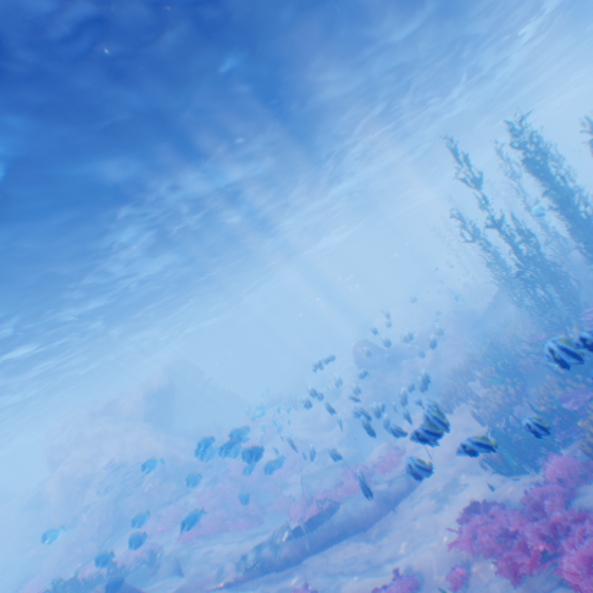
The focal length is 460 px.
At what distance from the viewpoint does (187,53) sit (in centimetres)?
1078

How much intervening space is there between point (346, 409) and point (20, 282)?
19162mm

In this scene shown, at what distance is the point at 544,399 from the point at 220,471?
61.1 ft

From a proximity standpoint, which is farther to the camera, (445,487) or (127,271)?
(127,271)

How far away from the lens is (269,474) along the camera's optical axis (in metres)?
24.6

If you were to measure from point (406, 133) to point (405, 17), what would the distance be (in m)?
13.5

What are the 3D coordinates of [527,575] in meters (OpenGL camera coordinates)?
(4.00, -4.78, -8.01)

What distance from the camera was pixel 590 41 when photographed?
33088 mm

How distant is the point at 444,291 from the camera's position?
173 ft

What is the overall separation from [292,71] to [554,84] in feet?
125

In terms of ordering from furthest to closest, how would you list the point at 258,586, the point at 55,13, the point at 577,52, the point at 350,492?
the point at 577,52 > the point at 350,492 > the point at 258,586 > the point at 55,13

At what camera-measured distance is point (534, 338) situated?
14.3 metres

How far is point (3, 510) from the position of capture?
1563 inches

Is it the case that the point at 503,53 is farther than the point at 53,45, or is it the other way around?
the point at 503,53

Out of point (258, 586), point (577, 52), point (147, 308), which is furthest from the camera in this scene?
point (577, 52)

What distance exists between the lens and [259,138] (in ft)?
56.3

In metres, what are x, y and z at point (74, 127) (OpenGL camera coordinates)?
(-5.28, 4.05, -11.00)

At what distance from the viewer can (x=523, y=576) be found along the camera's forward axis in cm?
807

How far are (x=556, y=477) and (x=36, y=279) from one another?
58.5 ft

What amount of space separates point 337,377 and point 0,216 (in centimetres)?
1519

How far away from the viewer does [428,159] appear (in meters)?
39.5

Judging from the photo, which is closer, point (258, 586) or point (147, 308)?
point (258, 586)

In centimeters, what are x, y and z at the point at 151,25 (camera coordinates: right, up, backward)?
(-297, 562, -940)
